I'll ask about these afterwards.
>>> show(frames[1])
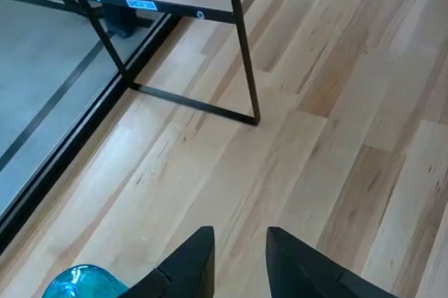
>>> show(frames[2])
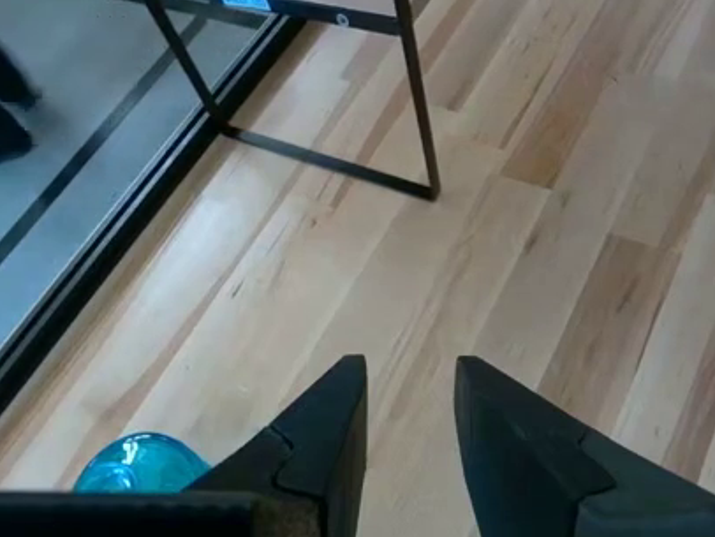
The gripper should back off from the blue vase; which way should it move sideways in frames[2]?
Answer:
Right.
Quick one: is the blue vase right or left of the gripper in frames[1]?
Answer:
Left.
